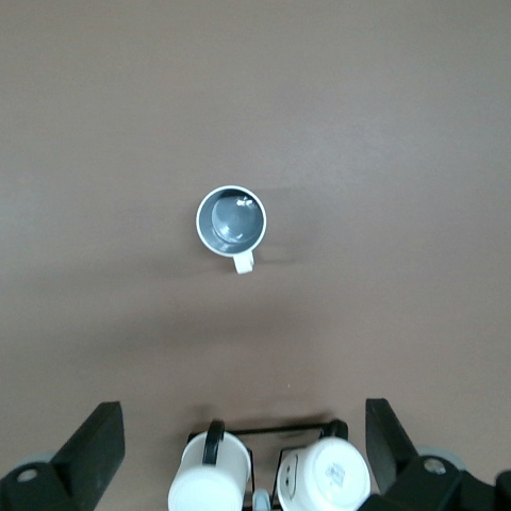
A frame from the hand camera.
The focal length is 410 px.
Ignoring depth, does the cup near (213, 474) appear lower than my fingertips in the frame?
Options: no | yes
yes
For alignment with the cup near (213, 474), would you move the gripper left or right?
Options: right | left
left
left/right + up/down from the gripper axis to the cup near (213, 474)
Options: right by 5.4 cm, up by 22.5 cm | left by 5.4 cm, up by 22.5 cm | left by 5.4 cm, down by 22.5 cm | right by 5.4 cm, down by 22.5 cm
left by 5.4 cm, down by 22.5 cm
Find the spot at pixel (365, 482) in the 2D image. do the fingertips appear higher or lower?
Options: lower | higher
higher
